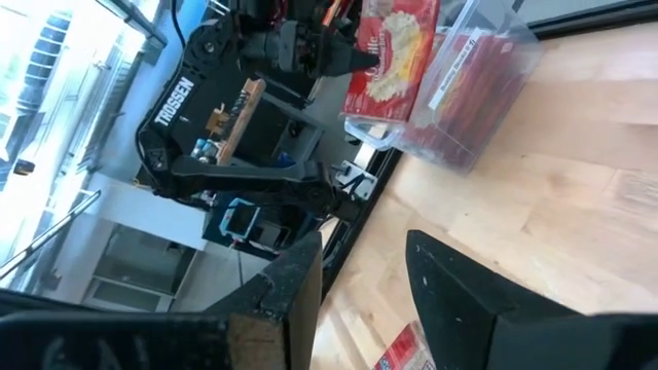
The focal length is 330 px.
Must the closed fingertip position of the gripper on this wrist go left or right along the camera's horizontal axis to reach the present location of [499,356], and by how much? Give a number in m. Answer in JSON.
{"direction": "right", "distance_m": 0.019}

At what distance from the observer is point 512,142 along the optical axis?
1.416 feet

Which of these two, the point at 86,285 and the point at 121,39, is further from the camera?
the point at 86,285

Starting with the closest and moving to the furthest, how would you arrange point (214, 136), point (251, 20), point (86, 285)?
1. point (251, 20)
2. point (214, 136)
3. point (86, 285)

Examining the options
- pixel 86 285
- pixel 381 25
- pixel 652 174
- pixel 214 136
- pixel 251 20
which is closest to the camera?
pixel 652 174

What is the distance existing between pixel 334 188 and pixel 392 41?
30.1 centimetres

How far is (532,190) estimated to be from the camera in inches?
14.97

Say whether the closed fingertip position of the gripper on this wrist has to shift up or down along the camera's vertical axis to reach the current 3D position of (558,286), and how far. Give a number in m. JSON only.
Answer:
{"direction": "down", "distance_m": 0.077}

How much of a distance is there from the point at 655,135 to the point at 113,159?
211.18 inches

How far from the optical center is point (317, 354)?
0.62m

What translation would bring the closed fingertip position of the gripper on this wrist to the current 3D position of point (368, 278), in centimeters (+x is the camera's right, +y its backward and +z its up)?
(5.7, -47.2, -14.1)

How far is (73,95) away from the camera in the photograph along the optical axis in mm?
3751

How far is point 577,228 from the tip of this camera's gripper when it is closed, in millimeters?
317

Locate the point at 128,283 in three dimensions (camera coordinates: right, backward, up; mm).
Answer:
(-2966, -4821, -1413)

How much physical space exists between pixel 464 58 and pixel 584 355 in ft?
1.39

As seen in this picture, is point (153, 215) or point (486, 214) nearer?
point (486, 214)

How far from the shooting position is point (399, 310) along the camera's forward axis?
1.593 feet

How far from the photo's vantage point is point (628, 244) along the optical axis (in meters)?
0.28

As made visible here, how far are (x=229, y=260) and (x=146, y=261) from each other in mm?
1353

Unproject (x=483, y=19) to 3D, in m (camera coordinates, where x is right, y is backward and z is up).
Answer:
(0.184, -0.394, 0.202)

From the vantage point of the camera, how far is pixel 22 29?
3000mm

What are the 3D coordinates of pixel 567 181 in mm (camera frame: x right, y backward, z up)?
(253, -350, 6)

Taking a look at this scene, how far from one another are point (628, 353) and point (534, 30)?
1.766 ft

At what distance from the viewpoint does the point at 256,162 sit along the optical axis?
9.057 ft

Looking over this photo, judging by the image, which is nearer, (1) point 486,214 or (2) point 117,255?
(1) point 486,214

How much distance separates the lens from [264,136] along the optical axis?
2.99 m

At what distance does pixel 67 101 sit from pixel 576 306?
480.0 cm
